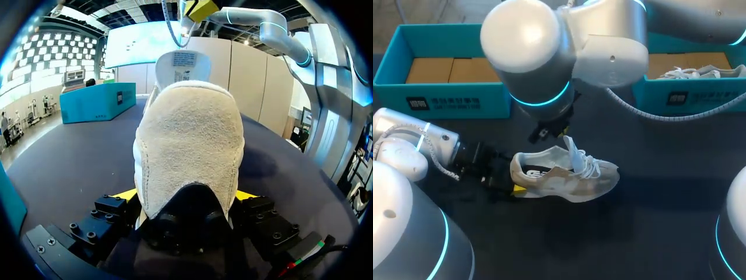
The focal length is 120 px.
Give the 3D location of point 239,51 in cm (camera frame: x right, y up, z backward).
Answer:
(100.8, 169.4, -166.2)

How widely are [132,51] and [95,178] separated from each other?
1.701 m

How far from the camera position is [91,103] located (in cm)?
34.8

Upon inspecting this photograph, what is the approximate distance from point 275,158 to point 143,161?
287 millimetres

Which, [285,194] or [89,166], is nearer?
[285,194]

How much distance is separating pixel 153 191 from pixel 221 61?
93.27 inches

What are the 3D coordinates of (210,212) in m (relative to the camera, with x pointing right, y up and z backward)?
(0.014, -0.038, -0.059)

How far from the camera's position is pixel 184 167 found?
61 millimetres

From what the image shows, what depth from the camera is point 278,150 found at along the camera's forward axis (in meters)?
0.264

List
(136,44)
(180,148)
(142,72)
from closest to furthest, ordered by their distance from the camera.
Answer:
(180,148)
(136,44)
(142,72)

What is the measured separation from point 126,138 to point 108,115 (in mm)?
208

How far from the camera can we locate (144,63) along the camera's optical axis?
129.3cm

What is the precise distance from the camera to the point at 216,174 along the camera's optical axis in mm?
63

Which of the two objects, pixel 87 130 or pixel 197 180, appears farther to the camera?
pixel 87 130

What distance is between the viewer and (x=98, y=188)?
129mm

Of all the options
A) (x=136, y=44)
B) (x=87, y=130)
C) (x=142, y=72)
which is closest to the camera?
(x=87, y=130)

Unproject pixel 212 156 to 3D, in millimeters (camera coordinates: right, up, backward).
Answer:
(14, -7, -62)

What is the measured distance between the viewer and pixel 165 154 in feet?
0.200

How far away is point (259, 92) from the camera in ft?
6.542

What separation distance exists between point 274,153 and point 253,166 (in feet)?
0.357

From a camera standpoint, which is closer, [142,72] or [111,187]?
[111,187]

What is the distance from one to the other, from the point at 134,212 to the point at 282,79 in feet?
10.073

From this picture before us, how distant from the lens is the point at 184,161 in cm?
6.1
